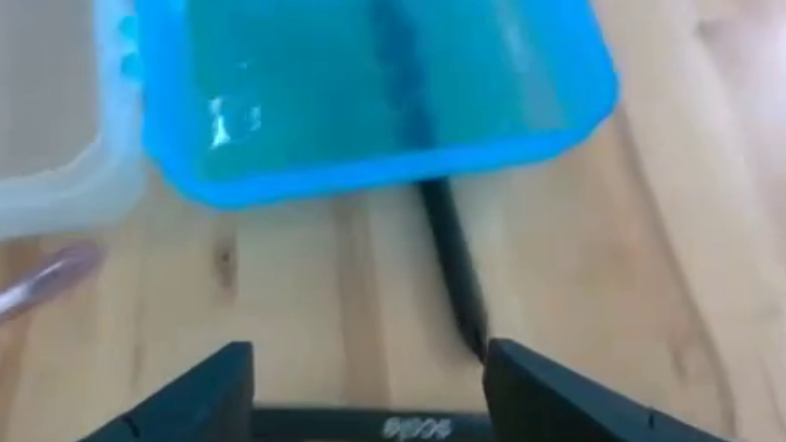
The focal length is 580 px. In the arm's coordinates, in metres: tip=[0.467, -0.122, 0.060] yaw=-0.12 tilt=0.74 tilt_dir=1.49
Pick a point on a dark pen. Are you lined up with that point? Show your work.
Dark pen: at (374, 427)
Where the gripper would land if lowered vertically: (374, 417)
Error right in the picture ≈ 0.000 m
Error up in the picture ≈ -0.003 m
Picture right, in the arm's axes = (cos(yaw), sin(yaw)) = (cos(-0.12), sin(-0.12)) = (0.993, -0.120)
Picture up, in the arm's axes = (-sin(yaw), cos(yaw)) = (0.120, 0.993)
Move = error right · picture right + error up · picture up = 0.000 · (0.993, -0.120) + (-0.003) · (0.120, 0.993) = (0.000, -0.003) m
Goal = tip + move = (0.467, -0.122) + (0.000, -0.003) = (0.467, -0.125) m
Length of the move = √(0.000² + (-0.003)²) = 0.003 m
Lined up (within 0.02 m)? 0.003 < 0.02, so yes
